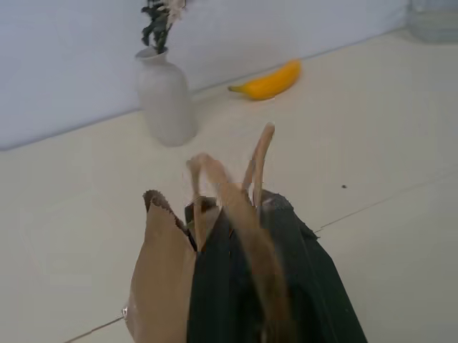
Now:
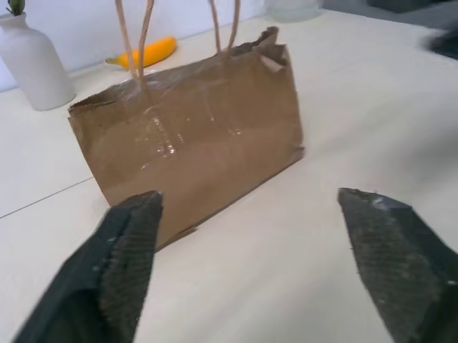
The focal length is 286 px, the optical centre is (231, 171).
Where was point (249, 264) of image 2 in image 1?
out of view
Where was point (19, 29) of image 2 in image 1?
[159, 67]
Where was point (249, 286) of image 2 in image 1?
out of view
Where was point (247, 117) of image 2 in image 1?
out of view
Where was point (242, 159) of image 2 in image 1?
out of view
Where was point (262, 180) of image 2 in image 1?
out of view
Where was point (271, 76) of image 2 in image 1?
out of view
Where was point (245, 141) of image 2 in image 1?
out of view
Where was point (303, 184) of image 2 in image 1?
out of view
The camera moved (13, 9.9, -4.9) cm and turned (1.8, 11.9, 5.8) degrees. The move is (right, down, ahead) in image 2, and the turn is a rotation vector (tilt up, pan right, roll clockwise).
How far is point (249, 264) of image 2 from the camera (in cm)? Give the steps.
Same point in image 1: out of view, so can't triangulate
Depth by eye ≈ 23.9 cm
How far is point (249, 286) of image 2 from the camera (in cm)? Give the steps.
Same point in image 1: out of view, so can't triangulate
Depth by eye ≈ 22.4 cm
